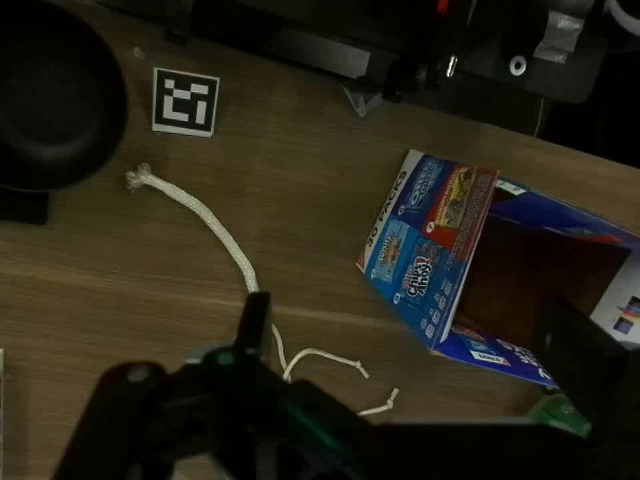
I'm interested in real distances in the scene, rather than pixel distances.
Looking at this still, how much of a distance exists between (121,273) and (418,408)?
0.457 meters

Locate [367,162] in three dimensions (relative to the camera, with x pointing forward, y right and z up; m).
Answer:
(0.603, 0.058, 0.096)

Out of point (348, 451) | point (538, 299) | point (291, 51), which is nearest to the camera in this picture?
point (348, 451)

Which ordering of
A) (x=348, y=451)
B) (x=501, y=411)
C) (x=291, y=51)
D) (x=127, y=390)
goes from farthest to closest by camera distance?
(x=501, y=411) → (x=291, y=51) → (x=127, y=390) → (x=348, y=451)

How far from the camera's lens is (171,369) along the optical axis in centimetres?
60.8

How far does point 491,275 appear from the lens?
2.259 ft

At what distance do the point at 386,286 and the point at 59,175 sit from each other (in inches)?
14.12

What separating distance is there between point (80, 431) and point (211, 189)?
1.609 ft

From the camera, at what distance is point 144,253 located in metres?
0.563

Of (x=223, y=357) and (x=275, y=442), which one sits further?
(x=223, y=357)

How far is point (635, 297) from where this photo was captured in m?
0.526

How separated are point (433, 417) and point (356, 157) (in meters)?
0.407

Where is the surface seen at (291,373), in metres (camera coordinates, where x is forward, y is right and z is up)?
(0.651, -0.038, -0.178)

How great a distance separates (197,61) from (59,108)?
0.489 feet

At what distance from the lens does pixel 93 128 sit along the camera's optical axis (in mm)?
506

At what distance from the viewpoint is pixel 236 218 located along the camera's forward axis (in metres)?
0.579

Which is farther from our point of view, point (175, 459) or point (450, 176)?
point (450, 176)

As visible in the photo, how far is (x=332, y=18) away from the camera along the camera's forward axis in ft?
1.456

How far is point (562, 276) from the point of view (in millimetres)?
637

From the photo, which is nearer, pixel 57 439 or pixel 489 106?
pixel 57 439

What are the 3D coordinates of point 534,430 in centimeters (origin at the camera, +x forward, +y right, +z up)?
(9.5, 4.1, -3.7)

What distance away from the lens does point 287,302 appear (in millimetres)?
622

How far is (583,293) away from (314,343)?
333 millimetres
